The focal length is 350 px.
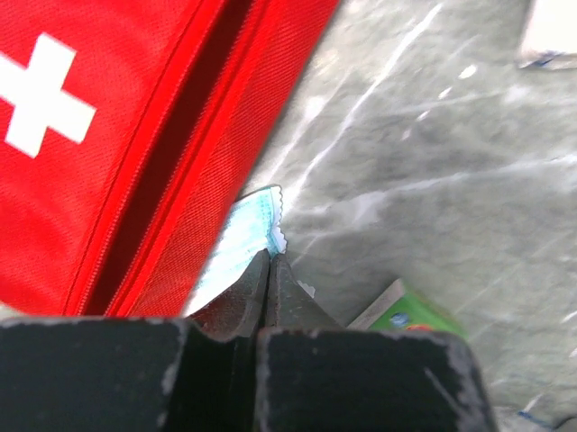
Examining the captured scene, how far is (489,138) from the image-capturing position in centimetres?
13.1

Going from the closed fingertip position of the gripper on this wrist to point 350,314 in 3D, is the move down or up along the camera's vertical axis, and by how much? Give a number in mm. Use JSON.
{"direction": "down", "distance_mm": 26}

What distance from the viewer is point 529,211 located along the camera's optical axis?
5.42 inches

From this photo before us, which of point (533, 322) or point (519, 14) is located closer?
point (519, 14)

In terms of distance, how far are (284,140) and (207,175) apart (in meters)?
0.035

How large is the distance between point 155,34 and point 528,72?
4.94 inches

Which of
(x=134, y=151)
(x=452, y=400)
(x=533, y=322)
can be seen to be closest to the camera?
(x=452, y=400)

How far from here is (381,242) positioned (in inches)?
5.78

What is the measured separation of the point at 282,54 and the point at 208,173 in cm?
4.6

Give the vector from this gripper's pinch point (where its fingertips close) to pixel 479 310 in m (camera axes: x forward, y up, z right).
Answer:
(0.003, -0.022, 0.089)

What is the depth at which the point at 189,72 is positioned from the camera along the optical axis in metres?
0.105

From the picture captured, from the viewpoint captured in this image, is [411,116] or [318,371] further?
[411,116]

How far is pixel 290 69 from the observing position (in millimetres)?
119

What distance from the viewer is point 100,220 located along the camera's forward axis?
0.379ft

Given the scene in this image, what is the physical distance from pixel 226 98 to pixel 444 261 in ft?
0.353

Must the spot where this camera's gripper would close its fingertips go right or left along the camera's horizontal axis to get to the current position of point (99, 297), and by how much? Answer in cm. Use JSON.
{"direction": "left", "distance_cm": 6.2}

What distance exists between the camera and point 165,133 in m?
0.110

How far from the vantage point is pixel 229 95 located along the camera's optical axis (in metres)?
0.111

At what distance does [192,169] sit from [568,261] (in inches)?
5.99

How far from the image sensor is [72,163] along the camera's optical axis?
11.3 centimetres

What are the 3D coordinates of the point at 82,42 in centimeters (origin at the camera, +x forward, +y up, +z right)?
(10.4, 5.2, -6.1)

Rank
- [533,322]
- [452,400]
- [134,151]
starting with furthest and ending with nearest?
[533,322] → [134,151] → [452,400]

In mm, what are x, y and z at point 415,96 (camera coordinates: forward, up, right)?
(129, 45, 47)

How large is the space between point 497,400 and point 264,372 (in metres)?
0.182

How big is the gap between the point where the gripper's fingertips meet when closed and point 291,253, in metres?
0.009

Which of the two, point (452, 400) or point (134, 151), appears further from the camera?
point (134, 151)

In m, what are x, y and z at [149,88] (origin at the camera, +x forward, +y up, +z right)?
(0.105, 0.039, -0.041)
